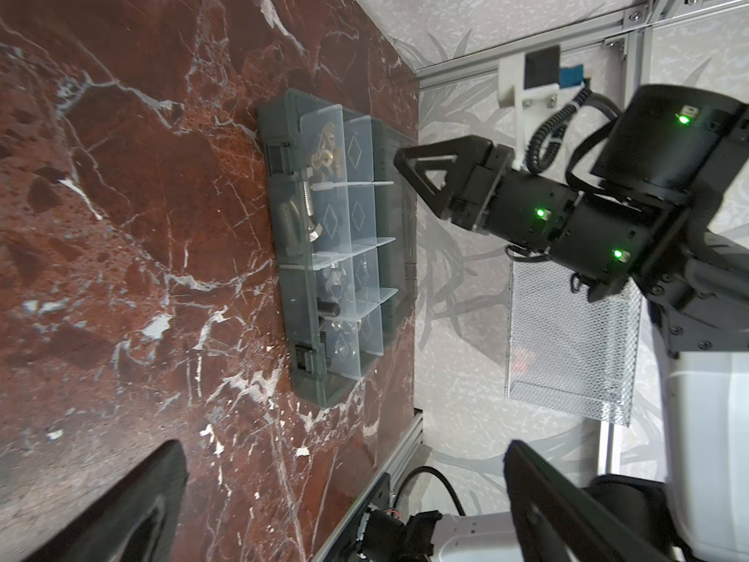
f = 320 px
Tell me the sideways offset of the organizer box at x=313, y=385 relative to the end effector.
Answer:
Just about 3.5 centimeters to the left.
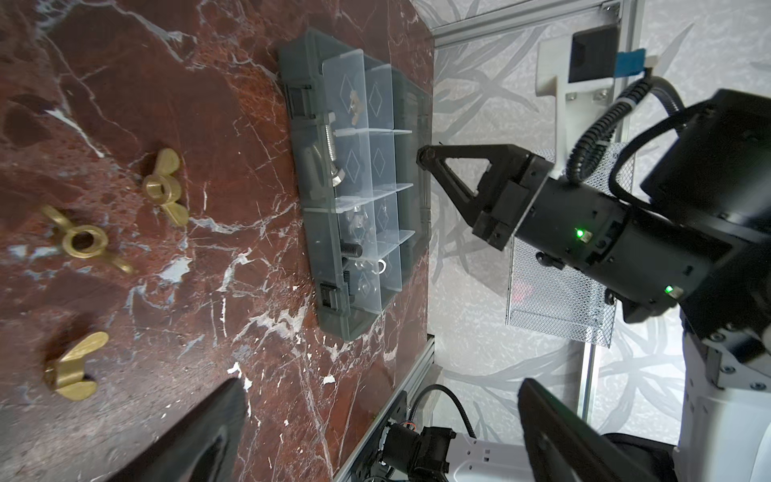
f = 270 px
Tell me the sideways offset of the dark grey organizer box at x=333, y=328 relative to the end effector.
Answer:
Just about 5.9 centimeters to the left.
